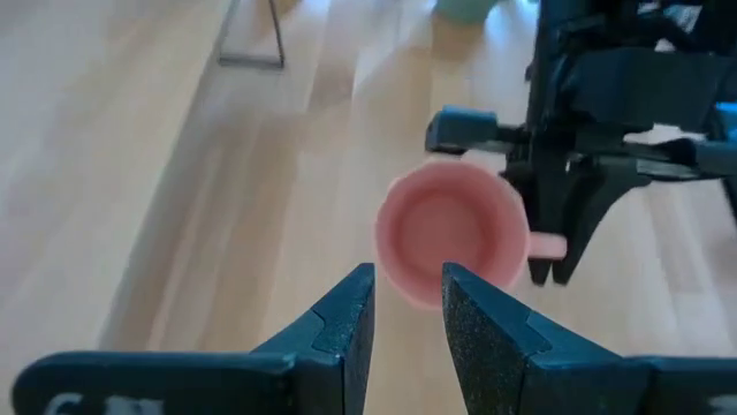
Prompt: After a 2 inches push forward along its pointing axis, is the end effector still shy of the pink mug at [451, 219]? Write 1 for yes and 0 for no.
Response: 1

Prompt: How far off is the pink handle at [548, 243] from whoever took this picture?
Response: Approx. 9.0 inches.

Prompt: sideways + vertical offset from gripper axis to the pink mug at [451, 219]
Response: Right: 1.6 inches; down: 1.2 inches.

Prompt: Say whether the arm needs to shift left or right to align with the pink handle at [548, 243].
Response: Right.

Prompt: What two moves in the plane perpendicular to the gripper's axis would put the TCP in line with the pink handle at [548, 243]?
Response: Right: 3.9 inches; down: 1.6 inches.

